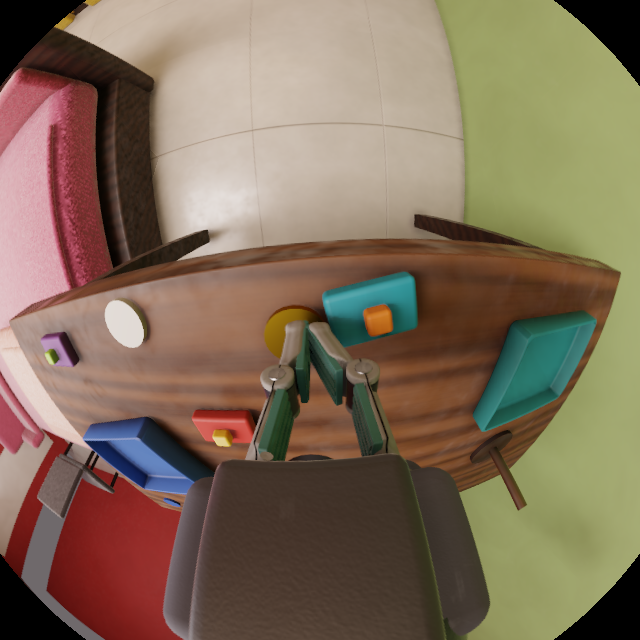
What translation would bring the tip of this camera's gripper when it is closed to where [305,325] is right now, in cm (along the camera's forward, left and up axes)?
(0.1, 0.6, 1.4)

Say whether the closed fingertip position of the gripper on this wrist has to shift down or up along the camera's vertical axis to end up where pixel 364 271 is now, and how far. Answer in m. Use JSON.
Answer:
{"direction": "up", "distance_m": 0.048}

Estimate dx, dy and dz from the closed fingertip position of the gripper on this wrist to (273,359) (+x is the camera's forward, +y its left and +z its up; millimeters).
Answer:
(42, 33, -13)

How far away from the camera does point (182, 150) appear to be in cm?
67.0

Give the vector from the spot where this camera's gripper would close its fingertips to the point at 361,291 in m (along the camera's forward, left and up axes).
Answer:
(0.005, -0.027, 0.034)

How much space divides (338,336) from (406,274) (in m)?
0.059

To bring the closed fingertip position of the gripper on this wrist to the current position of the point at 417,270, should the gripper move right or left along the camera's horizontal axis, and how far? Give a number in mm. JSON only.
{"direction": "right", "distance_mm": 68}

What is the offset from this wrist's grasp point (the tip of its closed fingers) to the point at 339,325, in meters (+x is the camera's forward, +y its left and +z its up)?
(0.014, -0.014, 0.014)

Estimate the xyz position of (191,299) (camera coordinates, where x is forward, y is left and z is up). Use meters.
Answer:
(0.150, 0.090, 0.014)

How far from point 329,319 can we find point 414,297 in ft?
0.185

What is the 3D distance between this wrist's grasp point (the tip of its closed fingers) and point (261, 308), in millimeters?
50

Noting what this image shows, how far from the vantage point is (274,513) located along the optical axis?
0.97 inches

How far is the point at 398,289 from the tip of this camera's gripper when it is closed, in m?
0.062

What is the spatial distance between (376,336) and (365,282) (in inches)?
1.45

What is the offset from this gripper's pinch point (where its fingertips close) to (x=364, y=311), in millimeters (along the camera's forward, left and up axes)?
(7, -29, 22)

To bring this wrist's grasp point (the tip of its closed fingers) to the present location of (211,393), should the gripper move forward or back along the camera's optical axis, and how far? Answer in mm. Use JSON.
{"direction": "forward", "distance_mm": 58}

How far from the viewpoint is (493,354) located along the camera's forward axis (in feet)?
0.642

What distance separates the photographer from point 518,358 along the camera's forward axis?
16.6cm

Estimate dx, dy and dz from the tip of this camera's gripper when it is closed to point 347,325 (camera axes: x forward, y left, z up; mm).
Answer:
(15, -19, 14)

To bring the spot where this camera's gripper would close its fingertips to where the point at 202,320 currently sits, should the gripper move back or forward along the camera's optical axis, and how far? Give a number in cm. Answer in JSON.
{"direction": "forward", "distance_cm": 2.3}
